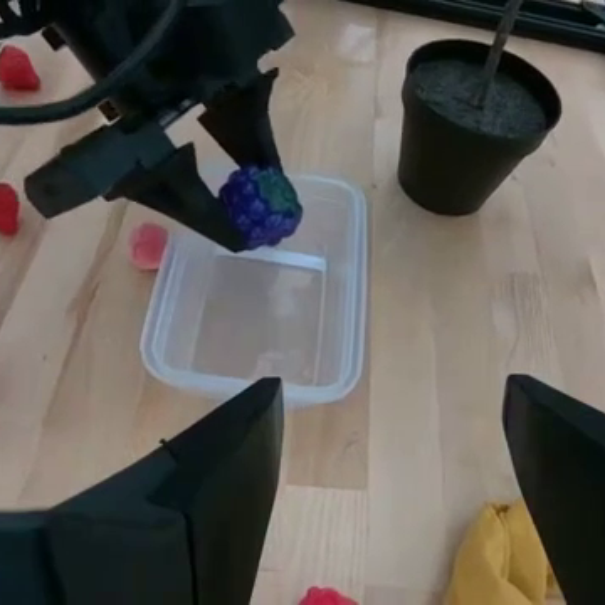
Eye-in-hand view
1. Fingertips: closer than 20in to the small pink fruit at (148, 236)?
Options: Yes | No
Yes
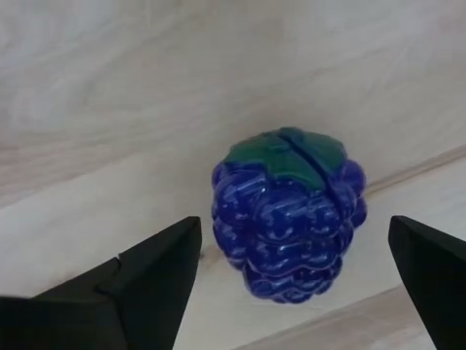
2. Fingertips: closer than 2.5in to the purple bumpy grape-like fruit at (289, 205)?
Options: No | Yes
Yes
